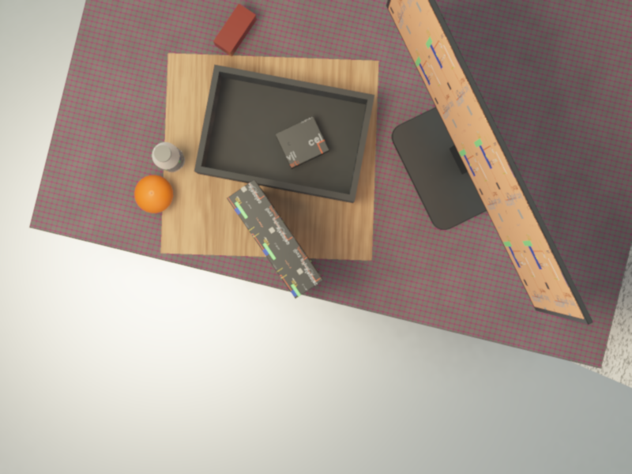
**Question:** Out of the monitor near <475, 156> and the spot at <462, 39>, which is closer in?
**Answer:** monitor near <475, 156>

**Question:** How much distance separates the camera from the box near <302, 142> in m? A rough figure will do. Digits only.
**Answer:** 2.1

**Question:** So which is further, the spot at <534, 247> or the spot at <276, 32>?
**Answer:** spot at <276, 32>

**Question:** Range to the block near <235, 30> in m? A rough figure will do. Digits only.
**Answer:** 2.1

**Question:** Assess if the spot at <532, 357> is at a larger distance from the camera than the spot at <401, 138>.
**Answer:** Yes

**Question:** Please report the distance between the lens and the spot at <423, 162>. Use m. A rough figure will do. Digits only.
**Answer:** 2.1

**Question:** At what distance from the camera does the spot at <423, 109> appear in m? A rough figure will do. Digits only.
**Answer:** 2.1

